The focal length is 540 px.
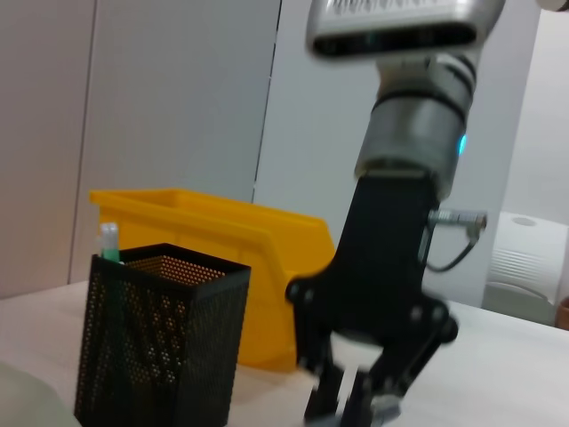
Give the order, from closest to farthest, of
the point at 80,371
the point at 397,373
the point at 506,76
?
the point at 397,373 < the point at 80,371 < the point at 506,76

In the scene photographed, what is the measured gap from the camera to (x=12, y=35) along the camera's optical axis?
495 millimetres

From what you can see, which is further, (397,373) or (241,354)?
(241,354)

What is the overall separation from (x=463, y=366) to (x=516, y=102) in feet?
1.43

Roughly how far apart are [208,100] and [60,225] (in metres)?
0.30

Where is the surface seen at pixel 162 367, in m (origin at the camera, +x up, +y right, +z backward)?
(-0.085, -0.065, -0.304)

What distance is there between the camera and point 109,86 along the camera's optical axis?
0.61 meters

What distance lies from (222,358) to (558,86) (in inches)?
109.55

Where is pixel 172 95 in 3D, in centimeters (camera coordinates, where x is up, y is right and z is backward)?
(15.8, -13.8, -71.3)

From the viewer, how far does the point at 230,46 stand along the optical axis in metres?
0.81

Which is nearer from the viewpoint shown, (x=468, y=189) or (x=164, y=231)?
(x=164, y=231)

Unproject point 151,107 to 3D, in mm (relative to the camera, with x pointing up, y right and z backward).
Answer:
(136, -158, -680)

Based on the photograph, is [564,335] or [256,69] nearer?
[564,335]

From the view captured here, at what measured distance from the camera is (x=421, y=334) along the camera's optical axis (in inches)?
10.76

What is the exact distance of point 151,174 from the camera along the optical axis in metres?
0.70

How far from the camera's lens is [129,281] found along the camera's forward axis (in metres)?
0.31

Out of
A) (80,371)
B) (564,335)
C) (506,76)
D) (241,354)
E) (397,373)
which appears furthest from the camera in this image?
(506,76)

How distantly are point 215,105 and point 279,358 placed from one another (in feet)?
1.43

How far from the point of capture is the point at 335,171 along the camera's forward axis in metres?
0.91

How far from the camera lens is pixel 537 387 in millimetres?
529

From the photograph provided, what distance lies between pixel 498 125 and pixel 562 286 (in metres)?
2.26

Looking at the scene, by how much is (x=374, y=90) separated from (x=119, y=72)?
1.390 ft

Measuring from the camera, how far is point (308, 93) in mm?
917
